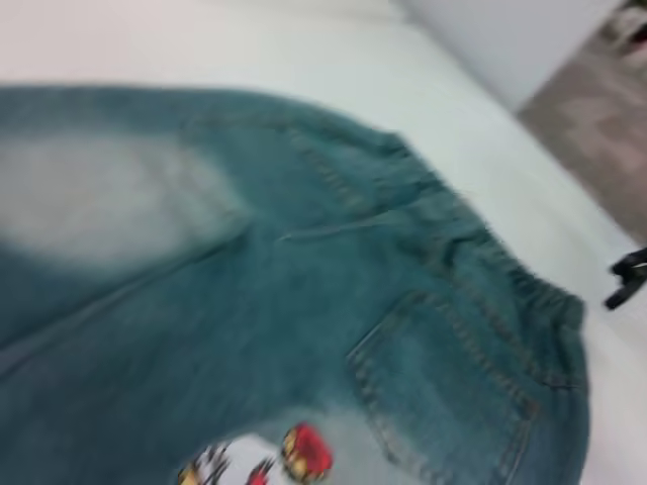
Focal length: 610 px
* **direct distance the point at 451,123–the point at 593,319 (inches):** 11
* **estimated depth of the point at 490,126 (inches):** 32
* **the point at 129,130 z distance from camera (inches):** 15
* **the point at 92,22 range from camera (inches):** 18
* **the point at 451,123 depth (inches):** 29
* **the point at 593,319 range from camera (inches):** 24
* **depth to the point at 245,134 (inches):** 18
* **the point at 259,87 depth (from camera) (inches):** 21
